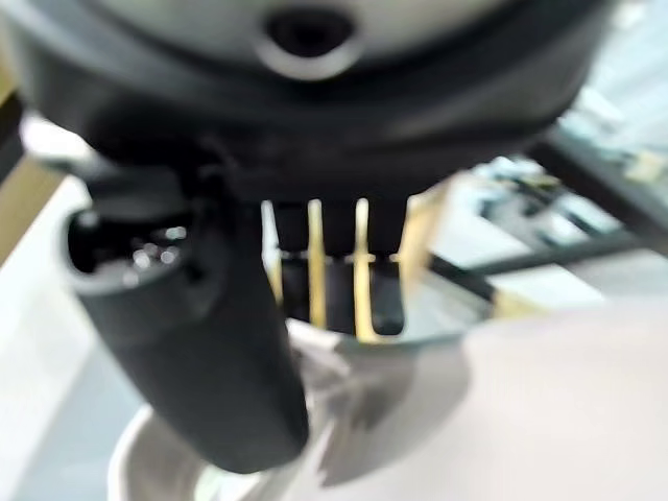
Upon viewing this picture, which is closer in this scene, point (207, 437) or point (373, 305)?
point (207, 437)

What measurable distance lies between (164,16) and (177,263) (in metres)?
0.035

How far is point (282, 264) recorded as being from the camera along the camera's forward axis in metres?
0.140

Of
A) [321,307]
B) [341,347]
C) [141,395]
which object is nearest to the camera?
[141,395]

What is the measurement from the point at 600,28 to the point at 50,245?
54.7cm

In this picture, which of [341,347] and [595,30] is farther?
[341,347]

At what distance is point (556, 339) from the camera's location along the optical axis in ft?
0.448

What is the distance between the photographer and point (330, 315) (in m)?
0.141

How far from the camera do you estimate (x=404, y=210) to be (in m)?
0.122

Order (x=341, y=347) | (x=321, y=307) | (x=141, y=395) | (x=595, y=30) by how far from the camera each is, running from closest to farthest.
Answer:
(x=595, y=30)
(x=141, y=395)
(x=341, y=347)
(x=321, y=307)

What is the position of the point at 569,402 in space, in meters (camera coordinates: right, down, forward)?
(0.096, 0.057, 0.125)

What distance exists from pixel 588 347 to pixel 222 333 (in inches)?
5.95

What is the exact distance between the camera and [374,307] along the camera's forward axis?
13.1 centimetres

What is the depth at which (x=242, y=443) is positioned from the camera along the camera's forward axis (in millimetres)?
86

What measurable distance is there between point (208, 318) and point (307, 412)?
0.056 m

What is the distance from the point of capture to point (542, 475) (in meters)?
0.116

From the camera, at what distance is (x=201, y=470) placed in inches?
6.03

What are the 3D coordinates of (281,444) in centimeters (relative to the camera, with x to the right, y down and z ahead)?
(-1.5, 5.4, 9.3)

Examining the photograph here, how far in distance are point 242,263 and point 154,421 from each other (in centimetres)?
10.9

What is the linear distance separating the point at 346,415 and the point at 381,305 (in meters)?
0.048

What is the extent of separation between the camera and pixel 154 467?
13.5 cm

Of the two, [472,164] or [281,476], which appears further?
[281,476]

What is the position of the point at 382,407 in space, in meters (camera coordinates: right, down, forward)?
(0.022, 0.061, 0.131)
